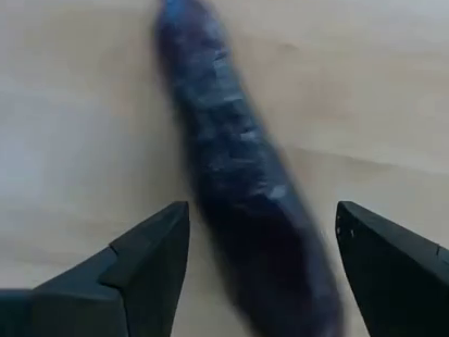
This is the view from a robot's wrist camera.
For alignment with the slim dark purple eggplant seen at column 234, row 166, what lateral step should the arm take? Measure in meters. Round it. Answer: left 0.01
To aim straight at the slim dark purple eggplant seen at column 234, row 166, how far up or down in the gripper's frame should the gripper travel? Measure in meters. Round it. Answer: up 0.01
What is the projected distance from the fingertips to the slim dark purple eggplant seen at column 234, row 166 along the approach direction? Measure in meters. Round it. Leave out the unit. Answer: 0.02
